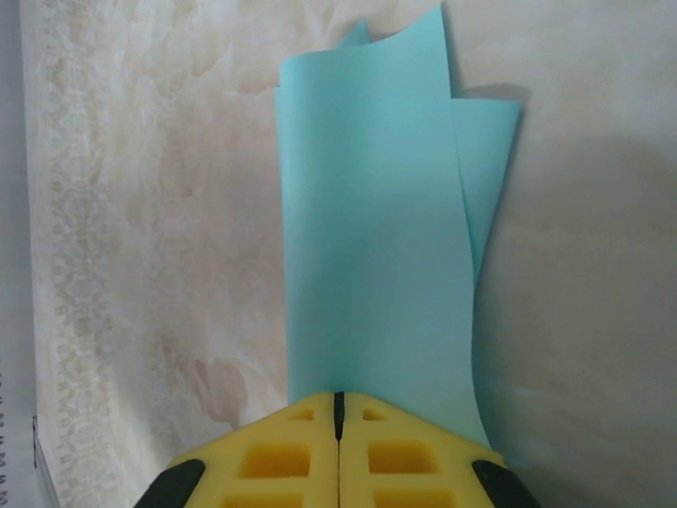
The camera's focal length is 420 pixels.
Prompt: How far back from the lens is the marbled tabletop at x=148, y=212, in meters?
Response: 0.197 meters.

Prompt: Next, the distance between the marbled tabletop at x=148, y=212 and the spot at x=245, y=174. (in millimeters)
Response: 91 millimeters.

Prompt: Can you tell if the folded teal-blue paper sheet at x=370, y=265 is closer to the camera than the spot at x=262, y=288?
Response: Yes.

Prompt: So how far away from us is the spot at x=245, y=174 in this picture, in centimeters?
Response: 13.0 centimeters.

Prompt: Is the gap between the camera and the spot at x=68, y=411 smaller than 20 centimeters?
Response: No.

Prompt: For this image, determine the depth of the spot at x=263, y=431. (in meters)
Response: 0.073 meters.

